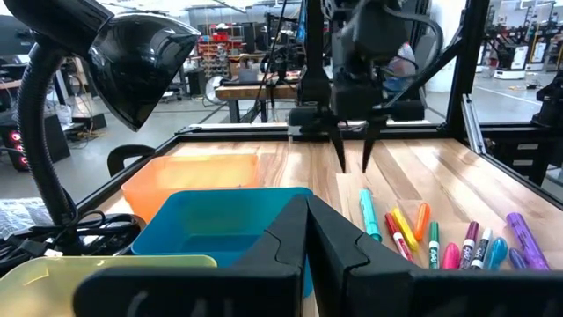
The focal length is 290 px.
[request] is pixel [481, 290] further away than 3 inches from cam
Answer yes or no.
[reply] No
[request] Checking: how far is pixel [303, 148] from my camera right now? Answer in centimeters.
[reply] About 72.0 centimeters
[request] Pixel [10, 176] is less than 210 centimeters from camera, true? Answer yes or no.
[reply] No
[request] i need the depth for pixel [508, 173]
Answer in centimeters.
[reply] About 54.9 centimeters
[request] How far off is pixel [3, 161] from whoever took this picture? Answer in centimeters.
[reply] About 332.8 centimeters
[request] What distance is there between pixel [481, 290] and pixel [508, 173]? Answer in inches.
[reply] About 25.9 inches
